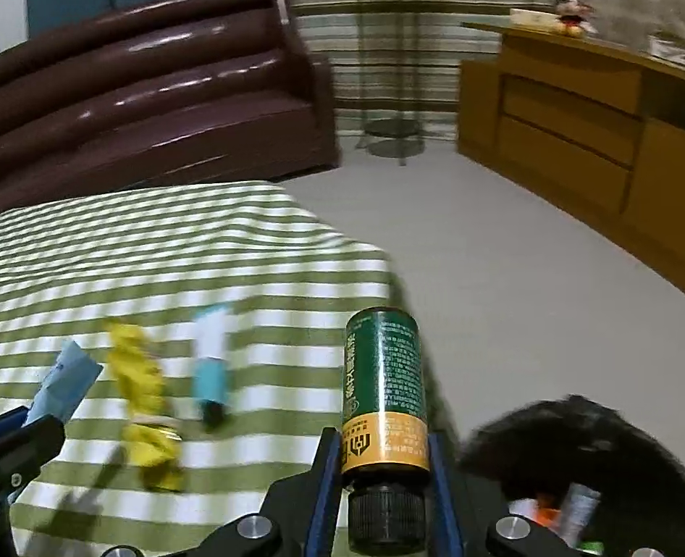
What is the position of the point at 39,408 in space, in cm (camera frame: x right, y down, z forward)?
(-12.9, 4.8, 15.0)

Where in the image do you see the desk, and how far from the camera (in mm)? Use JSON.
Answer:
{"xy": [24, 272], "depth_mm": 381}

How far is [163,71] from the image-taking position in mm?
1969

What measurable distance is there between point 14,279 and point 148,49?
6.606 feet

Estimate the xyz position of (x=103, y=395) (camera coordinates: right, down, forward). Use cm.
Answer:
(-13.6, 6.1, 22.1)

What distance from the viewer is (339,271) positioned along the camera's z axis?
11.42 inches

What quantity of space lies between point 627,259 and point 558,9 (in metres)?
1.08

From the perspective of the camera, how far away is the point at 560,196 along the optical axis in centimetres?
156.7

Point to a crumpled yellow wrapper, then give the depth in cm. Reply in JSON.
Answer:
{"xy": [144, 403], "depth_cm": 18.9}

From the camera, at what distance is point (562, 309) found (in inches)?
44.54

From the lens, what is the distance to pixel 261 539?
6.9 cm

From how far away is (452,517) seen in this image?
0.07 m

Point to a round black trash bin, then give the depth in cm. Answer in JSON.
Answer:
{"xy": [669, 468], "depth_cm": 24.8}

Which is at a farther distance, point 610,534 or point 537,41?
point 537,41

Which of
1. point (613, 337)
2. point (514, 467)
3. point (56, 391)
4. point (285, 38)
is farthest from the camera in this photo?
point (285, 38)

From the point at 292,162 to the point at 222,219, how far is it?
5.286ft

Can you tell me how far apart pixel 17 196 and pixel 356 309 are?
1801 mm

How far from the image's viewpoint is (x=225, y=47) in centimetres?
204.5

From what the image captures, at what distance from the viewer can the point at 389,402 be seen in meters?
0.11

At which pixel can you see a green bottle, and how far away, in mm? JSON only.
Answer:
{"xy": [384, 388], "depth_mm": 113}

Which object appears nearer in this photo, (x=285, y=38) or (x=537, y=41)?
(x=537, y=41)
